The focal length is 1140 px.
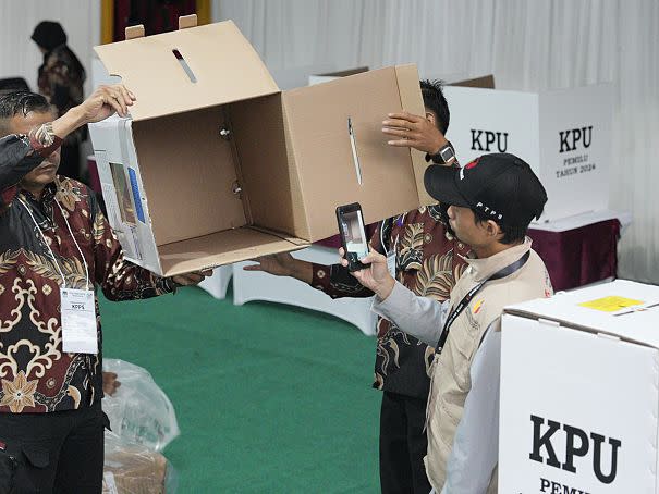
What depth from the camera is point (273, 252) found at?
2.34 m

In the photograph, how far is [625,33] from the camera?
21.3 feet

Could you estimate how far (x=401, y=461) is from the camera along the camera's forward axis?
2.82m

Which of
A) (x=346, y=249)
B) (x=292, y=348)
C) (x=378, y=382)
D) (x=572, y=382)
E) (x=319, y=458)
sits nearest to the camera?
(x=572, y=382)

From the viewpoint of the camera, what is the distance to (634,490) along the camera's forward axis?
1.44 m

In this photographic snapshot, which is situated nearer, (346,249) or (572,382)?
(572,382)

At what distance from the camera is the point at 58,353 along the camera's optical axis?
2408 mm

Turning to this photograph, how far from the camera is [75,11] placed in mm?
10000

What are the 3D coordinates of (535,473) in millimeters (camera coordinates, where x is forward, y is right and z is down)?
(1577, 282, 312)

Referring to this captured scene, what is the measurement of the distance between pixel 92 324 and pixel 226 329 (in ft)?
11.2

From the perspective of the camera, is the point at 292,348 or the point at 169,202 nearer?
the point at 169,202

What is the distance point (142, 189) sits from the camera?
7.07 feet

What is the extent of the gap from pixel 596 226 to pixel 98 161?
10.9 feet

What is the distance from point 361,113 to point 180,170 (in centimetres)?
42

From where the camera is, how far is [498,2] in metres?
6.98

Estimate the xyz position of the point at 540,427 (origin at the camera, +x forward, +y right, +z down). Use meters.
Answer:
(1.54, 0.28, 0.24)

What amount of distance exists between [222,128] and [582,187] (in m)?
3.10

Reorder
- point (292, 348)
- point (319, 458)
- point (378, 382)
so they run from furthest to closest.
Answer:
point (292, 348) > point (319, 458) > point (378, 382)

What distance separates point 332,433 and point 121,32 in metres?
5.86

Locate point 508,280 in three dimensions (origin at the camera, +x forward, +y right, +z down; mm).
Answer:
(2042, 318, 59)

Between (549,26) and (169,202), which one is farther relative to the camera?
(549,26)

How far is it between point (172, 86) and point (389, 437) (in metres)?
1.11

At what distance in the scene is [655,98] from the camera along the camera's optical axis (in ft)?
21.2
